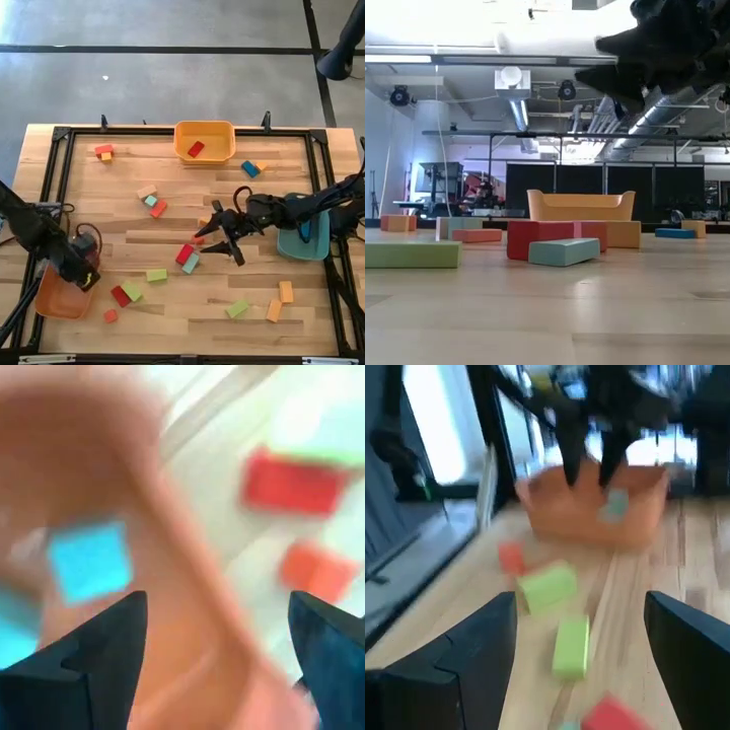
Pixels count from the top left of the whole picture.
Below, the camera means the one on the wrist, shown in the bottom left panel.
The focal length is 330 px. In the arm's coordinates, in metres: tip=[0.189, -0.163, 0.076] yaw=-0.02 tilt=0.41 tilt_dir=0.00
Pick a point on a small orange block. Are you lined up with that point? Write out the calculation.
Small orange block: pixel (318, 571)
Going straight down, the gripper lands at: (147, 535)
Gap right in the picture ≈ 0.103 m
Gap up in the picture ≈ -0.028 m
Picture right, in the arm's axes = (cos(yaw), sin(yaw)) = (cos(-0.02), sin(-0.02)) = (1.000, -0.020)
Picture up, in the arm's axes = (-sin(yaw), cos(yaw)) = (0.020, 1.000)
Move = gap right × picture right + gap up × picture up = 0.103 × (1.000, -0.020) + (-0.028) × (0.020, 1.000) = (0.102, -0.030) m
New position = tip + move = (0.189, -0.163) + (0.102, -0.030) = (0.291, -0.193) m
Distance to move = √(0.102² + (-0.030)²) = 0.106 m
Lined up (within 0.02 m)? 0.106 ≥ 0.02, so no
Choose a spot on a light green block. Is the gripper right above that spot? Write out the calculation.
Light green block: pixel (342, 436)
Going straight down, the gripper lands at: (147, 535)
Gap right in the picture ≈ 0.103 m
Gap up in the picture ≈ 0.053 m
Picture right, in the arm's axes = (cos(yaw), sin(yaw)) = (cos(-0.02), sin(-0.02)) = (1.000, -0.020)
Picture up, in the arm's axes = (-sin(yaw), cos(yaw)) = (0.020, 1.000)
Move = gap right × picture right + gap up × picture up = 0.103 × (1.000, -0.020) + 0.053 × (0.020, 1.000) = (0.104, 0.051) m
New position = tip + move = (0.189, -0.163) + (0.104, 0.051) = (0.293, -0.112) m
Distance to move = √(0.104² + 0.051²) = 0.116 m
Lined up (within 0.02 m)? 0.116 ≥ 0.02, so no
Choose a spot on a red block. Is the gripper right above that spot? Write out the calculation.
Red block: pixel (293, 481)
Going straight down, the gripper lands at: (147, 535)
Gap right in the picture ≈ 0.086 m
Gap up in the picture ≈ 0.028 m
Picture right, in the arm's axes = (cos(yaw), sin(yaw)) = (cos(-0.02), sin(-0.02)) = (1.000, -0.020)
Picture up, in the arm's axes = (-sin(yaw), cos(yaw)) = (0.020, 1.000)
Move = gap right × picture right + gap up × picture up = 0.086 × (1.000, -0.020) + 0.028 × (0.020, 1.000) = (0.087, 0.026) m
New position = tip + move = (0.189, -0.163) + (0.087, 0.026) = (0.276, -0.137) m
Distance to move = √(0.087² + 0.026²) = 0.091 m
Lined up (within 0.02 m)? 0.091 ≥ 0.02, so no
